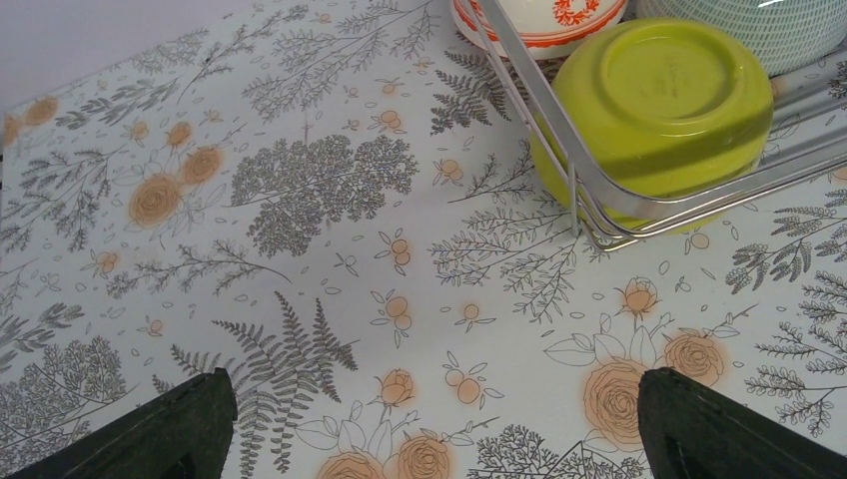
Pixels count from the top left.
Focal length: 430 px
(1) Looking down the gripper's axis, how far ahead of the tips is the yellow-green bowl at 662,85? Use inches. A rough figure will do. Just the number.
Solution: 5
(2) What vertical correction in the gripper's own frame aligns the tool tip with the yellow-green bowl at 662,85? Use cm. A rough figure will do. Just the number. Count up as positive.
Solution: 5
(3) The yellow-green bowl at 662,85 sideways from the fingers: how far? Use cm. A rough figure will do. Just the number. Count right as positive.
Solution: 10
